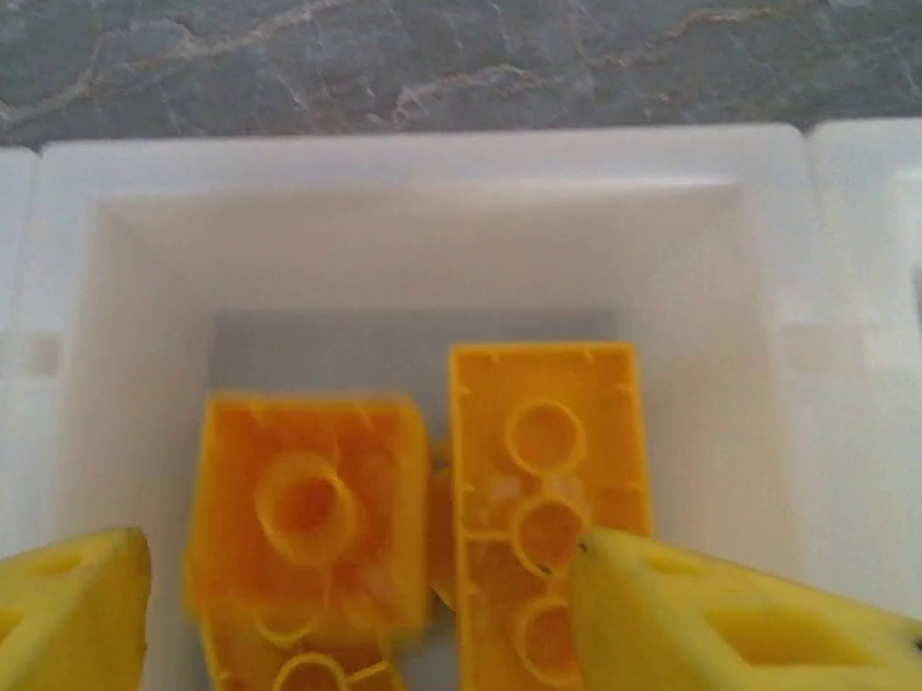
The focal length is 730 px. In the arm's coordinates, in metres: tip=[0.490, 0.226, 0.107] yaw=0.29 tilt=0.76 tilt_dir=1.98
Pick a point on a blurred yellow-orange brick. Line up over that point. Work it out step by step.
Blurred yellow-orange brick: at (311, 511)
Going straight down, the gripper lands at: (380, 552)
Gap right in the image ~ -0.012 m
Gap up in the image ~ 0.007 m
Image right, in the arm's axes = (cos(yaw), sin(yaw)) = (cos(0.29), sin(0.29)) = (0.958, 0.286)
Image up, in the arm's axes = (-sin(yaw), cos(yaw)) = (-0.286, 0.958)
Move = gap right * image right + gap up * image up = -0.012 * (0.958, 0.286) + 0.007 * (-0.286, 0.958) = (-0.013, 0.003) m
Target = tip + move = (0.490, 0.226) + (-0.013, 0.003) = (0.477, 0.229) m
Distance to move = sqrt((-0.013)**2 + 0.003**2) = 0.013 m
Lined up already (within 0.02 m)? 0.013 < 0.02, so yes
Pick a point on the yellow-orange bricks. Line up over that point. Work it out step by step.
Yellow-orange bricks: at (548, 501)
Going straight down, the gripper lands at: (380, 552)
Gap right in the image ~ 0.027 m
Gap up in the image ~ 0.008 m
Image right, in the arm's axes = (cos(yaw), sin(yaw)) = (cos(0.29), sin(0.29)) = (0.958, 0.286)
Image up, in the arm's axes = (-sin(yaw), cos(yaw)) = (-0.286, 0.958)
Move = gap right * image right + gap up * image up = 0.027 * (0.958, 0.286) + 0.008 * (-0.286, 0.958) = (0.024, 0.015) m
Target = tip + move = (0.490, 0.226) + (0.024, 0.015) = (0.514, 0.241) m
Distance to move = sqrt(0.024**2 + 0.015**2) = 0.028 m
Lined up already (within 0.02 m)? 0.028 >= 0.02, so no
